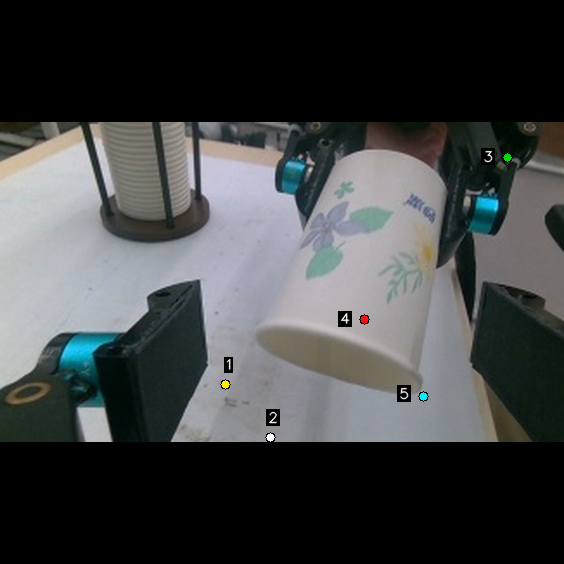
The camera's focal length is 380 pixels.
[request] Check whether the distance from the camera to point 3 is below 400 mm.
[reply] Yes
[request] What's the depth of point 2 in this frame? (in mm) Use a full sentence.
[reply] The depth of point 2 is 218 mm.
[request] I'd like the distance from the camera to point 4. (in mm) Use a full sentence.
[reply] Point 4 has a depth from the camera of 109 mm.
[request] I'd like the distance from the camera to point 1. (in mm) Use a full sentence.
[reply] Measured from the camera, point 1 is 247 mm away.
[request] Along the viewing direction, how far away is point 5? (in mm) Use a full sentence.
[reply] Point 5 lies at roughly 247 mm from the camera.
